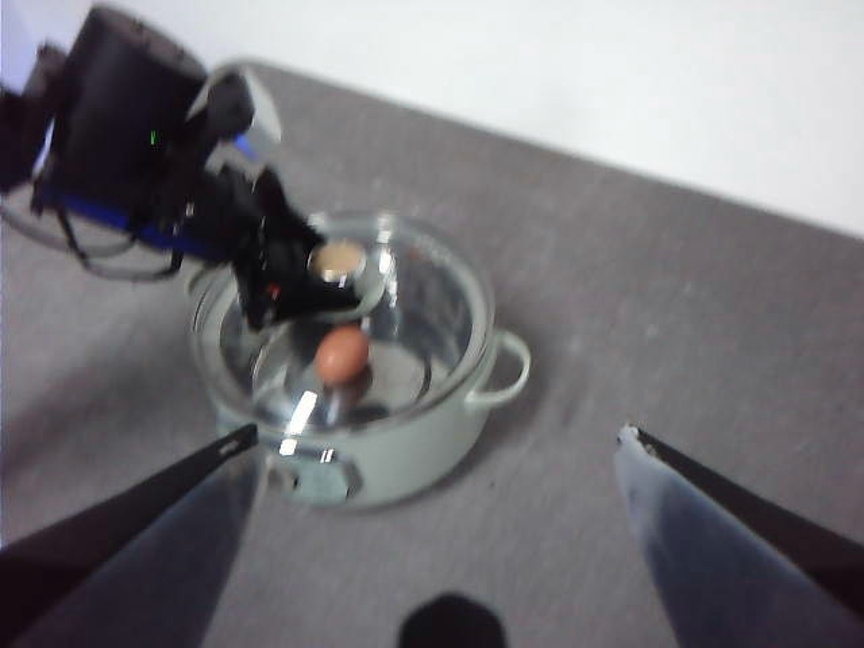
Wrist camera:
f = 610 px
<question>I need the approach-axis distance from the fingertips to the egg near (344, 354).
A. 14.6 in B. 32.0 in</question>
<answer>A</answer>
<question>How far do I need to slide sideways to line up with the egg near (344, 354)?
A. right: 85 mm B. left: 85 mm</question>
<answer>B</answer>
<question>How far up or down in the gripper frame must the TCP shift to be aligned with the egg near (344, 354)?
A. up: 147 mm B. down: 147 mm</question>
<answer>B</answer>
